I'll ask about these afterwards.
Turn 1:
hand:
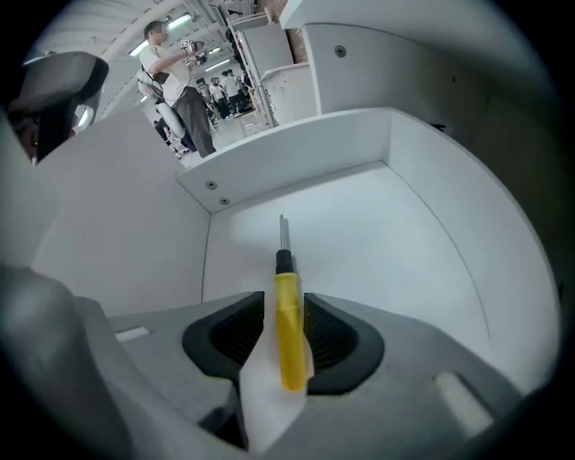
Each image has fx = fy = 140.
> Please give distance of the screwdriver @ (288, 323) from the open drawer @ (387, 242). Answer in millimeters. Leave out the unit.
125
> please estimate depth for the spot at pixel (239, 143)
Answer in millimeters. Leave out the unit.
124
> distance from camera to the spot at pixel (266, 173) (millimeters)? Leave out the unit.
158
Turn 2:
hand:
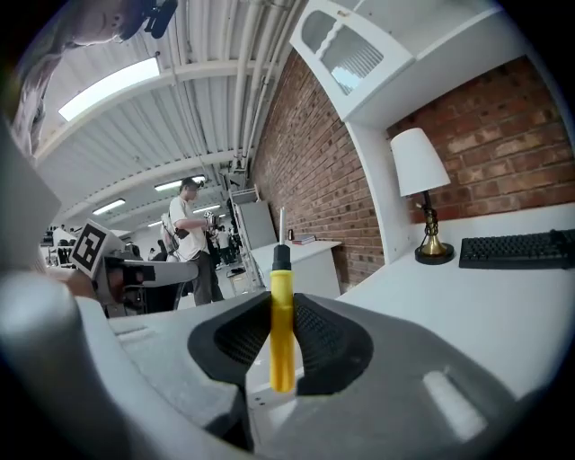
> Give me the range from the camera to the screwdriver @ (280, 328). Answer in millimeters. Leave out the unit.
96
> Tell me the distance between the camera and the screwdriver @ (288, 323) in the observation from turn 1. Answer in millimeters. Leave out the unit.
107
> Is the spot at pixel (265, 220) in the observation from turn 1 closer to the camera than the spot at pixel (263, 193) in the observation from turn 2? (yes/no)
Yes.
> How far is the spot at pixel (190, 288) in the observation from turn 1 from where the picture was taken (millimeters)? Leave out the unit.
130
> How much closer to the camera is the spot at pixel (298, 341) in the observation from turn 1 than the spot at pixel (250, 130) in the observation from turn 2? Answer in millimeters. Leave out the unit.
1649
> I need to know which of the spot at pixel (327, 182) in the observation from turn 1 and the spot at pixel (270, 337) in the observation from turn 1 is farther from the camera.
spot at pixel (327, 182) in the observation from turn 1
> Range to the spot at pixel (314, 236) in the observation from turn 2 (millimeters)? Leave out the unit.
1322
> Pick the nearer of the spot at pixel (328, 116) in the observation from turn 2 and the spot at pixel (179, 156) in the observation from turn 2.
spot at pixel (328, 116) in the observation from turn 2
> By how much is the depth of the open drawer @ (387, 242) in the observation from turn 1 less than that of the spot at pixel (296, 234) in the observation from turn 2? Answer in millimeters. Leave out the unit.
1629
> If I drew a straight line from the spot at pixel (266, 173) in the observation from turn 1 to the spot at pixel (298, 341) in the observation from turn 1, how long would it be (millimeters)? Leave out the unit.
182
